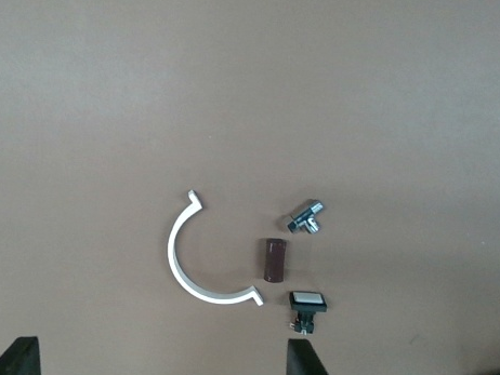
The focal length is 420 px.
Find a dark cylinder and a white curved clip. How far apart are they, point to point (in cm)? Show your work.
Dark cylinder: pixel (276, 245), depth ≈ 60.6 cm
White curved clip: pixel (199, 292), depth ≈ 63.8 cm
Gap across the image ≈ 13.3 cm
Depth gap = 63.8 - 60.6 = 3.2 cm
Distance = sqrt(gap across the image^2 + depth gap^2) = sqrt(13.3^2 + 3.2^2) = 13.7 cm
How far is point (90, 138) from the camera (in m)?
0.623
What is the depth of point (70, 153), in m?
0.630
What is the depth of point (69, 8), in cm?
59.2
